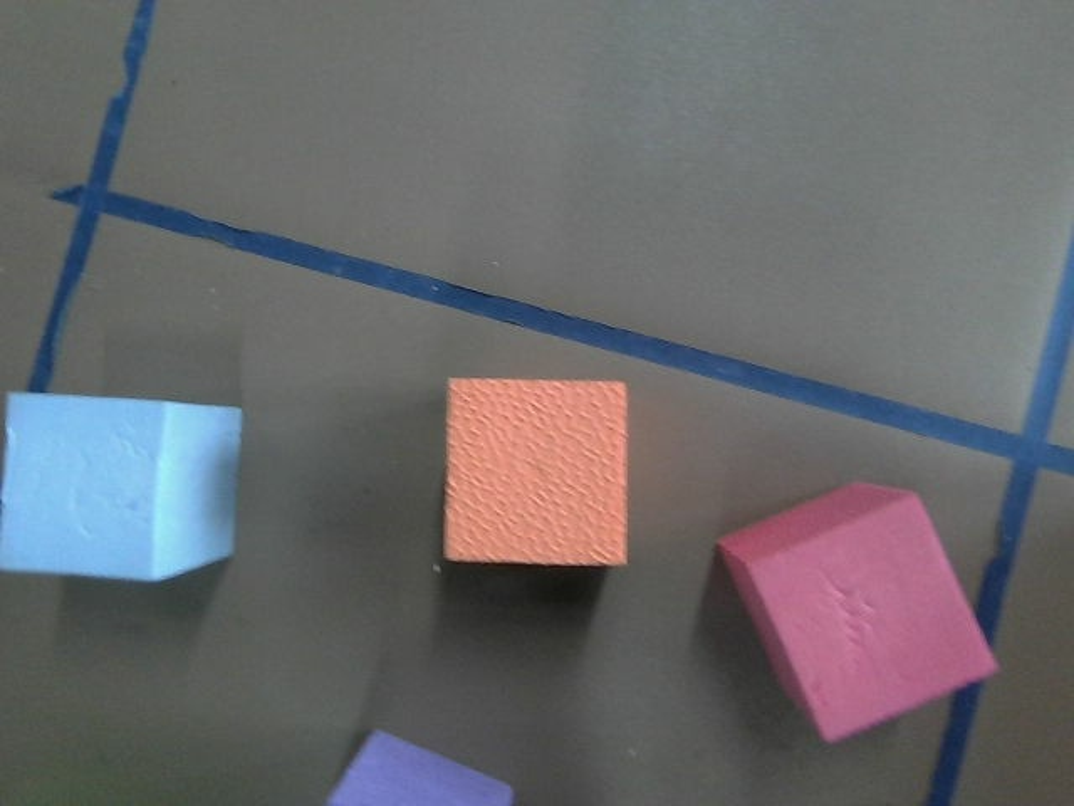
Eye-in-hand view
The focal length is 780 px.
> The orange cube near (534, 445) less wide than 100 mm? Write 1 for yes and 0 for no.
1
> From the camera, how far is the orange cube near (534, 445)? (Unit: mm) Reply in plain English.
It's roughly 258 mm from the lens.
